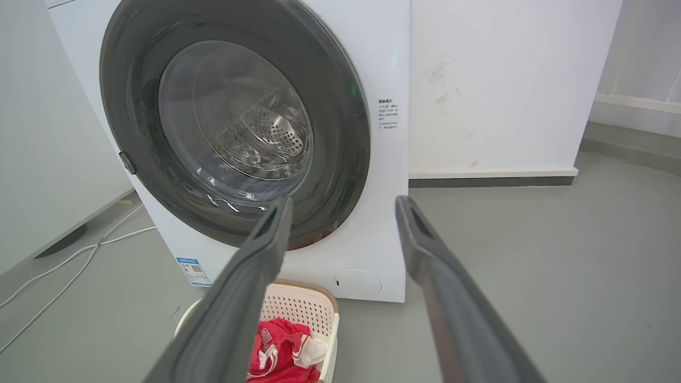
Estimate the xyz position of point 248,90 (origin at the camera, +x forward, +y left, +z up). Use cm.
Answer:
(46.8, 15.8, 17.3)

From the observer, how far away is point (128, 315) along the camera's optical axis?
29.38 inches

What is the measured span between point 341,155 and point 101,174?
4.301 ft

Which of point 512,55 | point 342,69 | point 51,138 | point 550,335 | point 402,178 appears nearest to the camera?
point 342,69

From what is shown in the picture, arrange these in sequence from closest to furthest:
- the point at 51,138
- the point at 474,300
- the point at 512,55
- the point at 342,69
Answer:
1. the point at 474,300
2. the point at 342,69
3. the point at 512,55
4. the point at 51,138

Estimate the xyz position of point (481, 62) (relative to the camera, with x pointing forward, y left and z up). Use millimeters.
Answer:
(863, -478, 417)

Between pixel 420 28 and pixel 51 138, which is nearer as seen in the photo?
pixel 420 28

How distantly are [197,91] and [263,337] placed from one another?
20.95 inches

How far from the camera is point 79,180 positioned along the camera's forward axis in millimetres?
1068

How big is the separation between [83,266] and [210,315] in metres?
1.31

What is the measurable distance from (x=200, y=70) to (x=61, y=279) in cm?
103.1

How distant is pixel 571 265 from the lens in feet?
2.33

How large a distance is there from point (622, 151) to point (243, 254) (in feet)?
5.71

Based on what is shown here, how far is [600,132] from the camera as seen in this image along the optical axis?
1268 mm

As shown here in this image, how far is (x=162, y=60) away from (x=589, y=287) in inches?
42.12

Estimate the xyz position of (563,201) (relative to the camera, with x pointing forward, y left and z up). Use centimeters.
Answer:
(94.6, -83.7, -5.1)

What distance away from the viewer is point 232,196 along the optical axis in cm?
57.5

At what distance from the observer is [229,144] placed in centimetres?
55.1

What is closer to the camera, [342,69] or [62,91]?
[342,69]

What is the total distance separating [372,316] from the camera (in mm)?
662

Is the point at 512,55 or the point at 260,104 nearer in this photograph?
the point at 260,104

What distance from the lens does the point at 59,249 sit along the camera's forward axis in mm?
1046

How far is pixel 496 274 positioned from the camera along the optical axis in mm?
722
